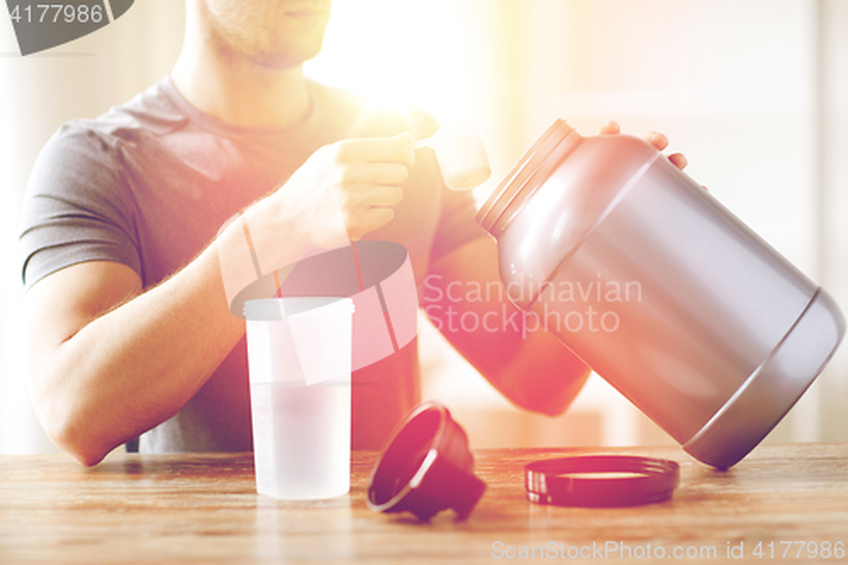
The plastic jar seen at x=660, y=290: how long? Give it in millimetres. Digits only.

254

Ignore everything else; how wide is the plastic jar seen at x=660, y=290? Give it in millimetres. Digits only.

145

Find the true width of the dark gray t-shirt seen at x=184, y=207. Give it in millimetres. Digits only.

453

What depth would a depth sensor at the camera report for the dark gray t-shirt seen at x=184, y=207? Give it in millimetres. Digits only.

1110

